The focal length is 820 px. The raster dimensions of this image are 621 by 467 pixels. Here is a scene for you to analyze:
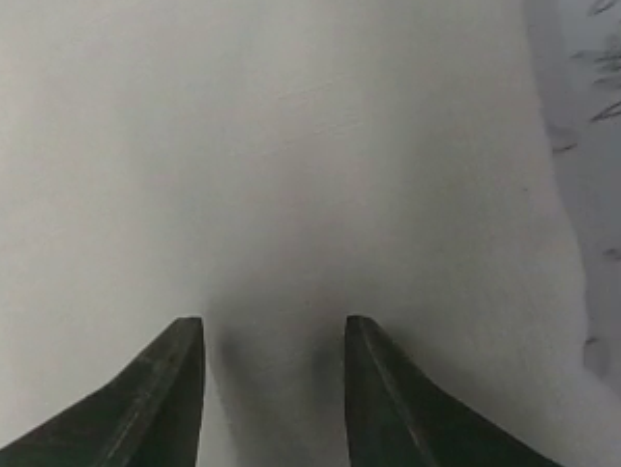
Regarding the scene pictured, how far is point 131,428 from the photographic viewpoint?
0.300 feet

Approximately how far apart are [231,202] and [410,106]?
39 millimetres

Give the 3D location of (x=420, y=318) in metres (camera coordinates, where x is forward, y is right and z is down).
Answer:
(0.148, 0.020, 0.015)

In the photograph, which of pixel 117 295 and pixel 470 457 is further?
pixel 117 295

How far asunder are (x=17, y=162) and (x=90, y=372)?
0.048 metres

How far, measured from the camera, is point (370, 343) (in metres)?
0.128

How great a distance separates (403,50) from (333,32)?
14 mm

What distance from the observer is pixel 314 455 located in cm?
15.7

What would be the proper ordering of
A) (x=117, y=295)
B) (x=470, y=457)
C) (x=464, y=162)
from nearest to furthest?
(x=470, y=457) < (x=464, y=162) < (x=117, y=295)

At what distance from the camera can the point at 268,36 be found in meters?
0.154

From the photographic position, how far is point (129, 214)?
16.7cm

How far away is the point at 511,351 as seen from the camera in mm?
143

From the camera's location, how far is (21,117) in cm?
17.4

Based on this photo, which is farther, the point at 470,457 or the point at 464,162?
the point at 464,162

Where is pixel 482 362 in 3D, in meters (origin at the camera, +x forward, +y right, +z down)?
(0.145, 0.030, 0.023)

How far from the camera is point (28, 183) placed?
0.175 m

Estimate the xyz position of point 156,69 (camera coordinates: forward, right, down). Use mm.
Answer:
(162, -31, -33)

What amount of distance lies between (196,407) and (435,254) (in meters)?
0.050

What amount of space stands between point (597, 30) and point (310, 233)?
0.061 metres

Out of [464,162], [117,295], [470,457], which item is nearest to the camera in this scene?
[470,457]

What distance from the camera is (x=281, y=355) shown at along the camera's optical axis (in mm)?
158

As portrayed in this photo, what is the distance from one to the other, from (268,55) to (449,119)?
0.120 ft
